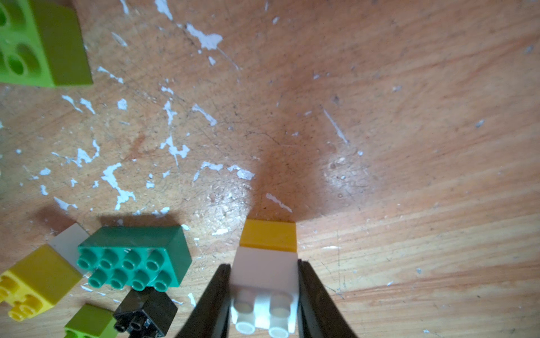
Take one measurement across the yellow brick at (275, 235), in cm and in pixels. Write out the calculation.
Real span ≈ 3.1 cm
Edges: (242, 231), (296, 238)
Span in pixels = sqrt((296 - 242)^2 + (238 - 231)^2) = 54 px
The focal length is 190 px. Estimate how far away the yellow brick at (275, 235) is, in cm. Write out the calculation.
Distance from the camera = focal length * real span / span in pixels = 190 * 3.1 / 54 = 10.9 cm
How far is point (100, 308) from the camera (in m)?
0.178
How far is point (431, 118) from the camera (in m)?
0.087
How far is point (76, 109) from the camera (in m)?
0.107
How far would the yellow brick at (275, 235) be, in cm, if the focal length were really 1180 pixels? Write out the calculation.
Distance from the camera = focal length * real span / span in pixels = 1180 * 3.1 / 54 = 67.7 cm
